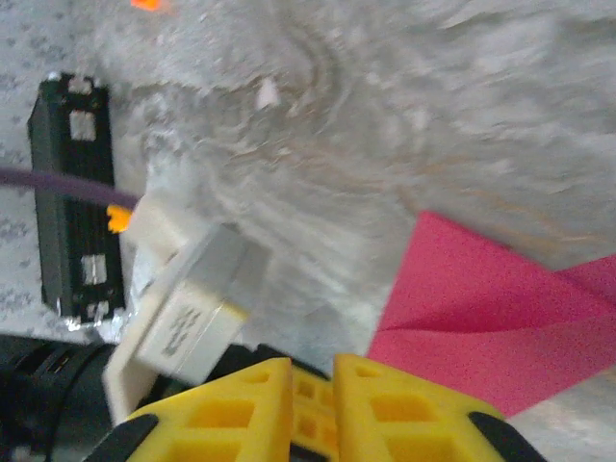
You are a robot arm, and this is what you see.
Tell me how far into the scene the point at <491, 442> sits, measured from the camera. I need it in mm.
55 mm
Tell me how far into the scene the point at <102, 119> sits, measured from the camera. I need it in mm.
453 mm
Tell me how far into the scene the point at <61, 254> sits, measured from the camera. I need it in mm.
427 mm
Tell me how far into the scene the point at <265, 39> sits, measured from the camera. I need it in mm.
214 mm
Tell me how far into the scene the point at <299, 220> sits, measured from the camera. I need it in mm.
202 mm
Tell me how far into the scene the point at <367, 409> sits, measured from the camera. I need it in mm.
65 mm
